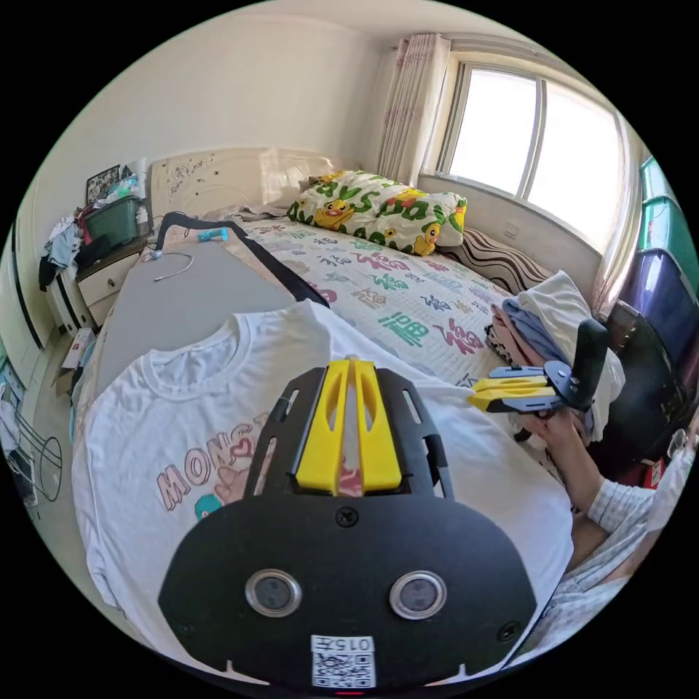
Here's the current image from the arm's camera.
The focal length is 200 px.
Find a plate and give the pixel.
Not in this picture
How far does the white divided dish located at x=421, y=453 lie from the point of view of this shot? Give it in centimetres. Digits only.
Not in the image
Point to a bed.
x=408, y=298
